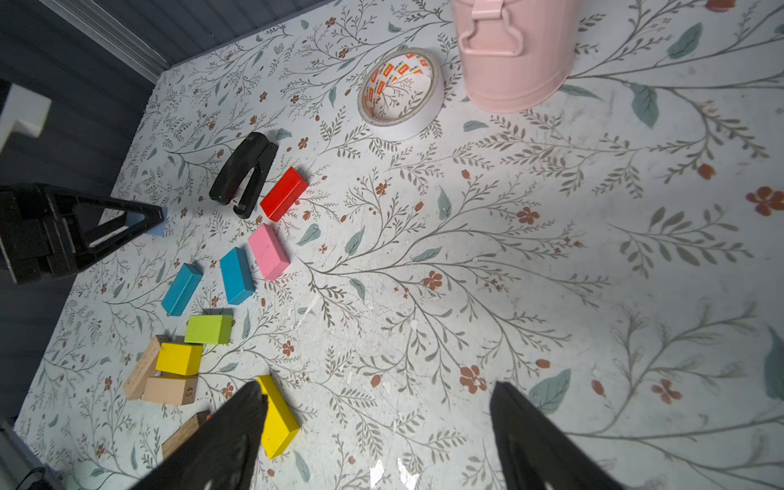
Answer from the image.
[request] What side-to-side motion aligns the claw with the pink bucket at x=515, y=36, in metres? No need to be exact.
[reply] About 0.09 m right, I think.
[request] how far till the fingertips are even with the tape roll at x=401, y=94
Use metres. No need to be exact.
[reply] About 0.29 m along the axis.
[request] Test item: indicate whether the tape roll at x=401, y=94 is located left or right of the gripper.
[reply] I'm going with right.
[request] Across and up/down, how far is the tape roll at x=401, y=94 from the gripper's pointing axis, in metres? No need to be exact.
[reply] Shift 0.02 m right and 0.09 m up.
